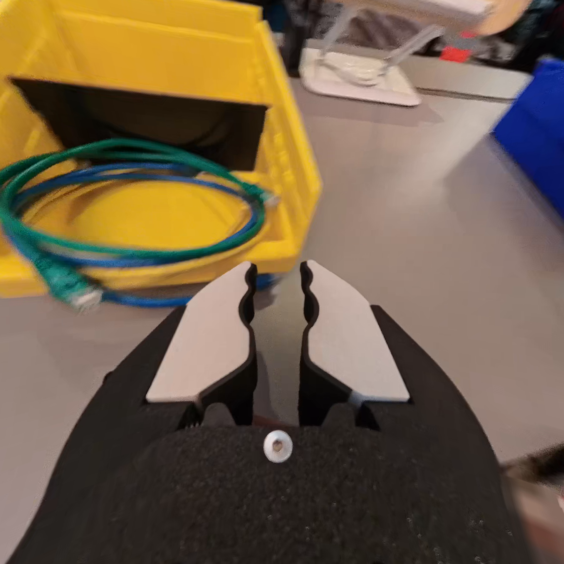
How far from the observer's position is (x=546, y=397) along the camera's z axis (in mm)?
221

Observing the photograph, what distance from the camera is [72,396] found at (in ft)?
0.533

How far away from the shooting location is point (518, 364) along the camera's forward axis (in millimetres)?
232

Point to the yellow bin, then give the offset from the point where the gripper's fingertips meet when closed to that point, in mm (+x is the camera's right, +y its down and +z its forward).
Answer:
(283, 122), offset (3, -119, 49)

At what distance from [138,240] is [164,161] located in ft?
0.294

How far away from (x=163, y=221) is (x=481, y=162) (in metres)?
0.496

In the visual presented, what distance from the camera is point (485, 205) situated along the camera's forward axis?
0.341 metres

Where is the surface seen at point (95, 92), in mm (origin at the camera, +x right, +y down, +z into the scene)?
(-151, -153, 191)

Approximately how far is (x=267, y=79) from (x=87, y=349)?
286 mm

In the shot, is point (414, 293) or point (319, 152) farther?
point (319, 152)

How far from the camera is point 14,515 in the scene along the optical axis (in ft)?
0.438

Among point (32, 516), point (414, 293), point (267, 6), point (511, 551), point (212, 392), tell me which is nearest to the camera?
point (511, 551)

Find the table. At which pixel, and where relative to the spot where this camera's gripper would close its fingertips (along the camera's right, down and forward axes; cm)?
[412,244], offset (15.7, -3.5, 13.9)

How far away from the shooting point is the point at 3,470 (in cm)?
14.1

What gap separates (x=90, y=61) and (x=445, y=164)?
0.492 metres

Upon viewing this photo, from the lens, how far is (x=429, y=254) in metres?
0.278

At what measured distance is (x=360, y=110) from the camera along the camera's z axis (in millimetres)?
407

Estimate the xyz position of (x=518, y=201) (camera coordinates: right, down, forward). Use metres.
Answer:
(0.360, -0.123, 0.360)

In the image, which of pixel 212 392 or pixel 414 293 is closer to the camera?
pixel 212 392
